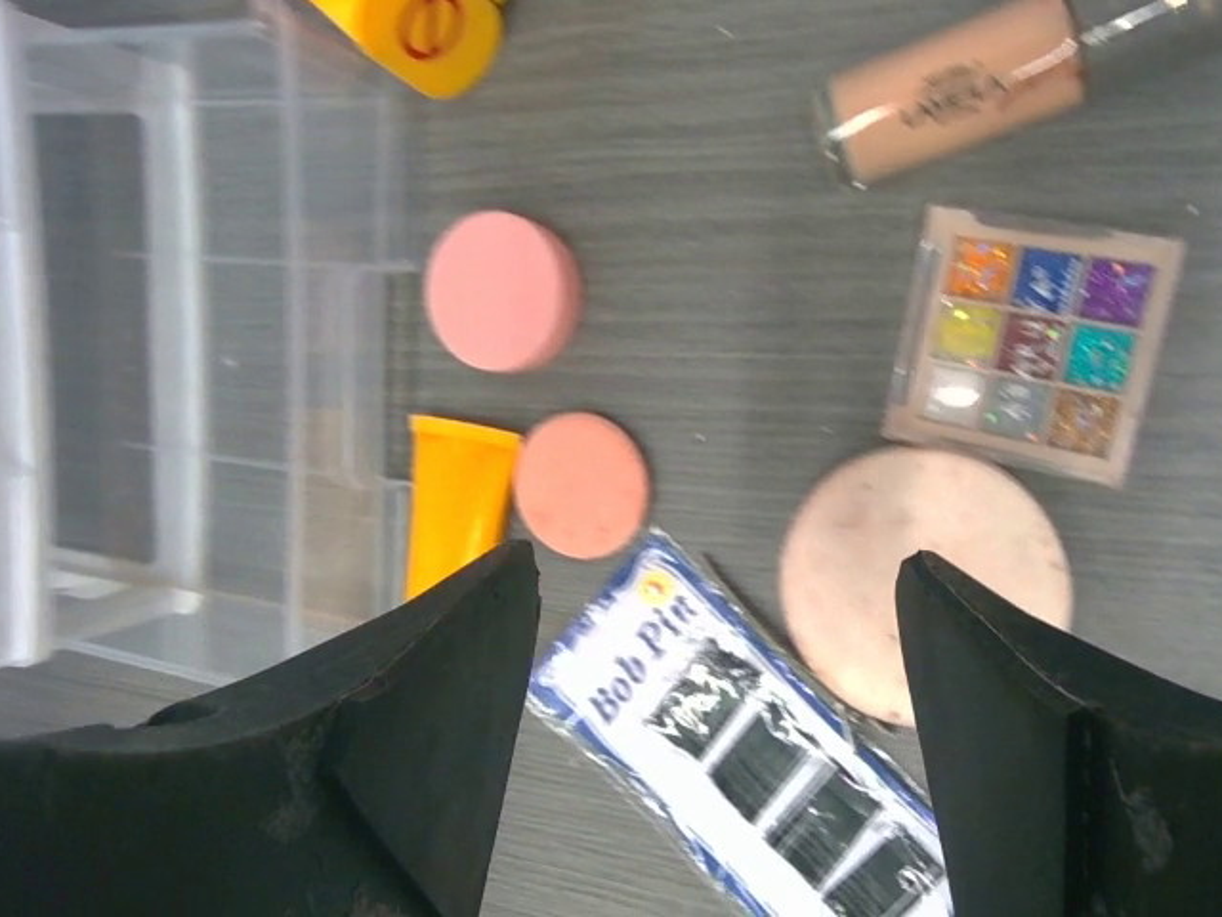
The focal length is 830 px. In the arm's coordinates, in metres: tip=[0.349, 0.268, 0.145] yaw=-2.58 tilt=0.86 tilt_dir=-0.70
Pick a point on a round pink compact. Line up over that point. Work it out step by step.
Round pink compact: pixel (501, 268)
Going straight down, the gripper lands at: (843, 503)
Error right in the image: about -0.118 m
Error up in the image: about 0.078 m
Image right, in the arm's axes = (cos(yaw), sin(yaw)) = (cos(-2.58), sin(-2.58)) = (-0.846, -0.533)
Image up, in the arm's axes = (-sin(yaw), cos(yaw)) = (0.533, -0.846)
Move = error right * image right + error up * image up = -0.118 * (-0.846, -0.533) + 0.078 * (0.533, -0.846) = (0.141, -0.003) m
Goal = tip + move = (0.349, 0.268) + (0.141, -0.003) = (0.490, 0.265) m
Distance to move = sqrt(0.141^2 + (-0.003)^2) = 0.141 m
Lined up to begin with (within 0.02 m)? 0.141 >= 0.02, so no
